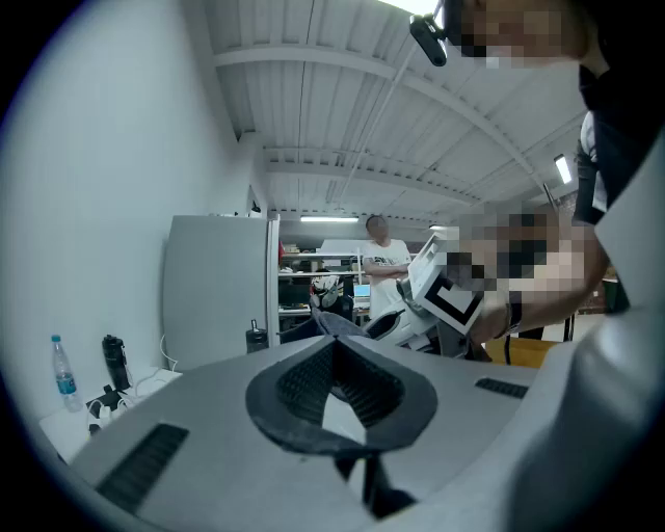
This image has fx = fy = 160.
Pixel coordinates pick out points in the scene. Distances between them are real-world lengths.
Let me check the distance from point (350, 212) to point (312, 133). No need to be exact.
2.3 metres

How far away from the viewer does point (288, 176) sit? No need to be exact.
2.2 metres

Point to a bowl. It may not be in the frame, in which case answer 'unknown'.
unknown

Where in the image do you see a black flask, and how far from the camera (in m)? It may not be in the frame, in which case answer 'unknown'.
(255, 336), 0.4 metres

